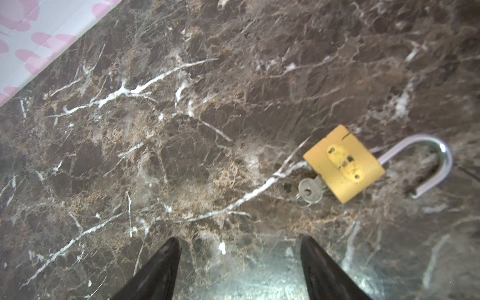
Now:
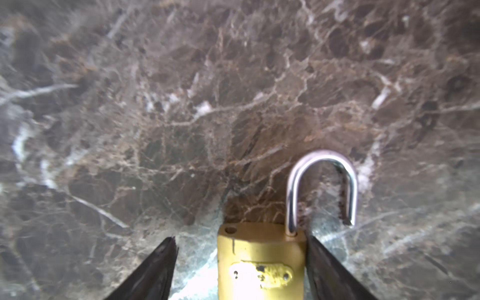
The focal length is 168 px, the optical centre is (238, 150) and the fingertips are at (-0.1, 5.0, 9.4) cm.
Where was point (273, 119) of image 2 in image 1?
[335, 71]
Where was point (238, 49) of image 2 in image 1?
[315, 33]
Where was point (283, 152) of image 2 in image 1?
[341, 91]
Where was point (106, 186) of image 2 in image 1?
[223, 115]
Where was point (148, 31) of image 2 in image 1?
[263, 28]
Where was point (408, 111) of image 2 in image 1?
[433, 61]
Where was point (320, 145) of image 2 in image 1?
[368, 86]
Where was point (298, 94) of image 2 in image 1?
[353, 55]
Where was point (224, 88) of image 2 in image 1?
[305, 55]
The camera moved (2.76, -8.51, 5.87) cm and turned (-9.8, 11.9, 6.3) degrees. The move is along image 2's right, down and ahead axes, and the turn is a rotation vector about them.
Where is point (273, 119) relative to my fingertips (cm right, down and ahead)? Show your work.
Same point in image 1: (335, 71)
Lens distortion: small
Without the rotation = (335, 71) rotated by (9.8, -11.9, -6.3) degrees = (290, 33)
Shift in y = 33 - 119 = -86 px
Pixels from centre = 33 - 150 = -117 px
Depth = (focal length * move down - pixels from centre * move ahead) / shift = (168 * (-8.51) - (-117) * 5.87) / (-86) = (-1429.68 - (-686.79)) / (-86) = -742.89 / (-86) = 8.6 cm
Right of the camera = (x - centre x) * depth / focal length = (273 - 238) * 8.6 / 168 = 1.8 cm
Down from the camera = (y - centre y) * depth / focal length = (119 - 150) * 8.6 / 168 = -1.6 cm
From the fingertips = (right, down, depth) - fingertips = (1.8, -1.6, 8.6) - (-0.1, 5.0, 9.4) = (1.9, -6.6, -0.8) cm
Between the fingers? no
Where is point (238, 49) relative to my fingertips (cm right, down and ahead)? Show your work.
Same point in image 1: (315, 33)
Lens distortion: small, but non-square pixels can throw off triangulation
Depth ≈ 9.1 cm
Right of the camera ≈ 0.0 cm
Down from the camera ≈ -5.1 cm
From the fingertips = (right, down, depth) - fingertips = (0.0, -5.1, 9.1) - (-0.1, 5.0, 9.4) = (0.1, -10.1, -0.3) cm
Between the fingers? no
